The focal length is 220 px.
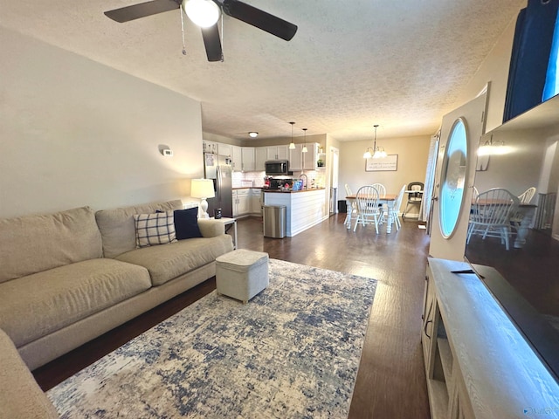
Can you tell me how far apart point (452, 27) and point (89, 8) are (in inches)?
105

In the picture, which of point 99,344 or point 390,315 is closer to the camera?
point 99,344

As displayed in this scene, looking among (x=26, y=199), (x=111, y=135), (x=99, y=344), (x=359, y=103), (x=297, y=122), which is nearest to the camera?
(x=99, y=344)

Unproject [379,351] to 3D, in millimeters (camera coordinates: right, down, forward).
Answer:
(697, 989, 1565)

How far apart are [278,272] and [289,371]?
1419 millimetres

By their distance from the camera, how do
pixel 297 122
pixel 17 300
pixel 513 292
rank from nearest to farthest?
pixel 513 292, pixel 17 300, pixel 297 122

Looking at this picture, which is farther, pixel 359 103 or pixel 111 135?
pixel 359 103

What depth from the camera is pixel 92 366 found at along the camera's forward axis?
1.43 meters

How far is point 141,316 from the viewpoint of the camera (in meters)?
1.96

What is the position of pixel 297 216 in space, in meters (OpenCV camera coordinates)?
(0.38, 0.16, 4.83)

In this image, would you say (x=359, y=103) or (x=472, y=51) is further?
(x=359, y=103)

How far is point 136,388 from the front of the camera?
127cm

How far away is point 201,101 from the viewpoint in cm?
350

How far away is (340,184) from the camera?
24.6 feet

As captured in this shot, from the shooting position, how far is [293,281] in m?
2.56

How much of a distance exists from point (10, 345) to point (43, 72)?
227 cm

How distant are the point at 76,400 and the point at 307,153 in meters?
5.75

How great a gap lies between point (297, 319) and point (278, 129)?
15.0 feet

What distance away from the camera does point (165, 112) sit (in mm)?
3031

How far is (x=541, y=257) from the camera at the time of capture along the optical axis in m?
0.77

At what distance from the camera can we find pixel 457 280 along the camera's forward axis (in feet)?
4.33

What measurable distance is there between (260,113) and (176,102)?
1420 millimetres

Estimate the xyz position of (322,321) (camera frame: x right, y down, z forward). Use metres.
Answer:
(0.36, 0.93, 1.86)
